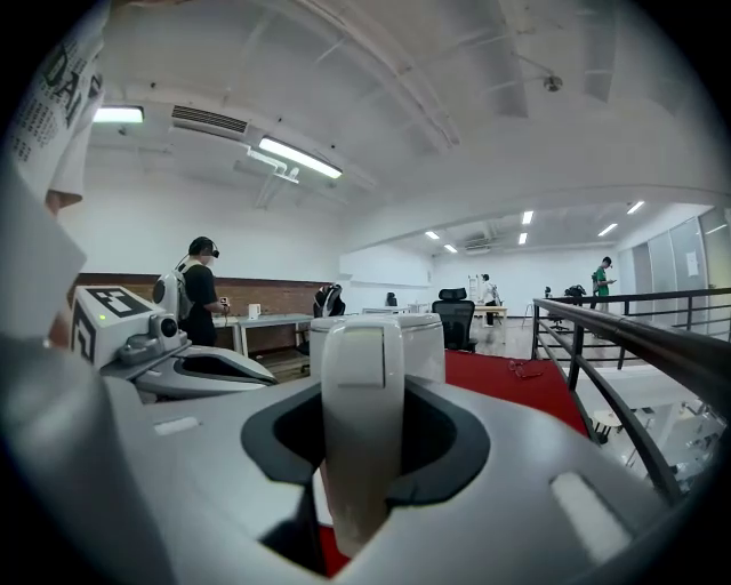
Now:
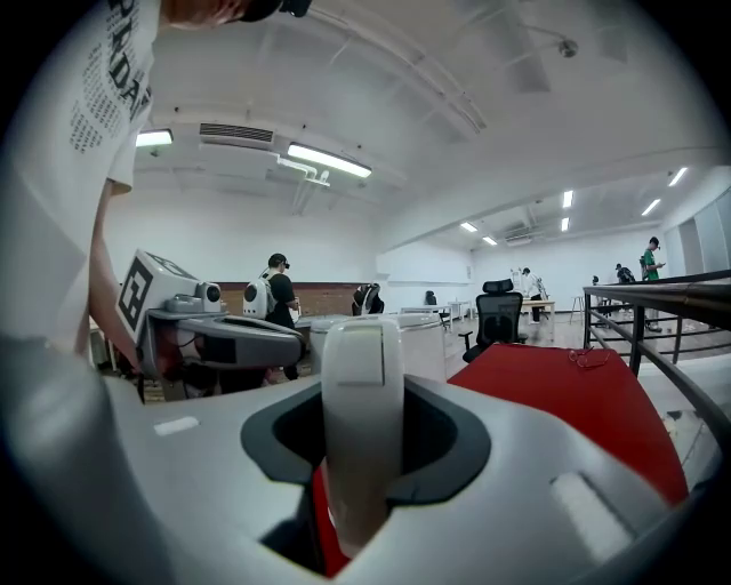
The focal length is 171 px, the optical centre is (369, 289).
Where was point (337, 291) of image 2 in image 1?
[298, 290]
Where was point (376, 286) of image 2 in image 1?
[338, 287]
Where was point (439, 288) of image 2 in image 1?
[400, 290]
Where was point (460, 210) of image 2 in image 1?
[426, 219]
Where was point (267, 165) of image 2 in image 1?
[237, 156]
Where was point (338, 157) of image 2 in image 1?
[310, 155]
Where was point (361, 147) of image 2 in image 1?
[335, 148]
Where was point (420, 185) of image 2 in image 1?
[389, 191]
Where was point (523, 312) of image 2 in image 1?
[478, 316]
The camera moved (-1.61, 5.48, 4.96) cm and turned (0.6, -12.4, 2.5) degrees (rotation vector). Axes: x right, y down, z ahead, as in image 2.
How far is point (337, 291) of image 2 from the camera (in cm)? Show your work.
In image 1: (298, 290)
Lens distortion: small
Without the rotation = (298, 290) rotated by (-0.6, 12.4, -2.5) degrees = (339, 294)
Disparity in y = 294 - 291 = 3 px, too small to triangulate
Depth by eye ≈ 343.0 cm
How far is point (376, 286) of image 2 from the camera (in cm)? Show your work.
In image 1: (338, 287)
Lens distortion: small
Without the rotation = (338, 287) rotated by (-0.6, 12.4, -2.5) degrees = (375, 289)
Disparity in y = 289 - 286 = 3 px, too small to triangulate
Depth by eye ≈ 232.3 cm
